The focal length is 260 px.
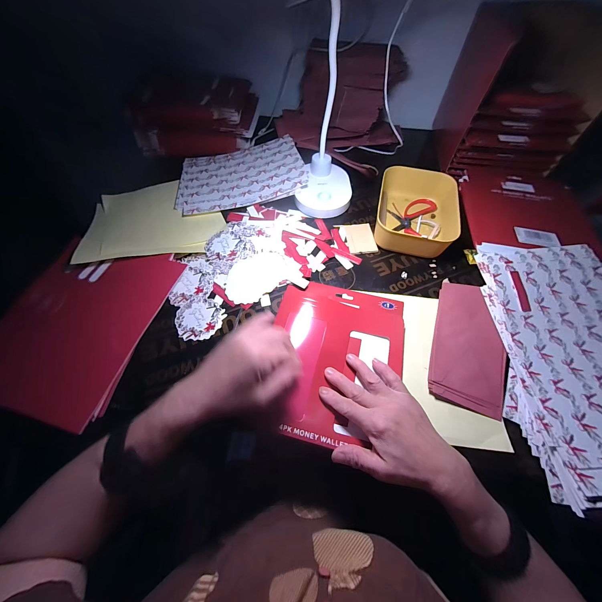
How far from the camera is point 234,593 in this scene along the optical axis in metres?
0.207

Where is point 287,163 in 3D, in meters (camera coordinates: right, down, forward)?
(-0.030, -0.304, 0.563)

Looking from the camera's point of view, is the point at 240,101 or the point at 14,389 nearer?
the point at 14,389

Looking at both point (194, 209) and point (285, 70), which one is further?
point (285, 70)

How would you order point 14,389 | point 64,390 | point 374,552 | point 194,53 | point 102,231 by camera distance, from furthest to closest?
point 194,53
point 102,231
point 64,390
point 14,389
point 374,552

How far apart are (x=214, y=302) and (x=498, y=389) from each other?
43.2 cm

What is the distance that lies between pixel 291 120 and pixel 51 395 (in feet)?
2.383

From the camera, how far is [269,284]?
0.428 m

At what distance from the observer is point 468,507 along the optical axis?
0.841ft

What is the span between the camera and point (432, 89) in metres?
0.658

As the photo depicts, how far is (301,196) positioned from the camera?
518mm

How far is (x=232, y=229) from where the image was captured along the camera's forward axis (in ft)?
1.609

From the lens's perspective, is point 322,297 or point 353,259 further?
point 353,259

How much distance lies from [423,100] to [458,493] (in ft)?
2.809

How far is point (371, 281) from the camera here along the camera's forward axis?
17.38 inches

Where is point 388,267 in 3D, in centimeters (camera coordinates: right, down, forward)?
(15.7, -6.1, 46.0)

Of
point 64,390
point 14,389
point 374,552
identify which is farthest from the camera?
point 64,390

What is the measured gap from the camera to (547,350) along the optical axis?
0.345 metres

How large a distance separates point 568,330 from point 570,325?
0.034 ft

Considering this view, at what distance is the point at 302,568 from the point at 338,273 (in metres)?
0.373

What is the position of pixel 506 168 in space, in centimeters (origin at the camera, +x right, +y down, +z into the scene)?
(44.8, -29.0, 55.7)

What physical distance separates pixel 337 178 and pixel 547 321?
437mm

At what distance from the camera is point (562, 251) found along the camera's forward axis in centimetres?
39.6
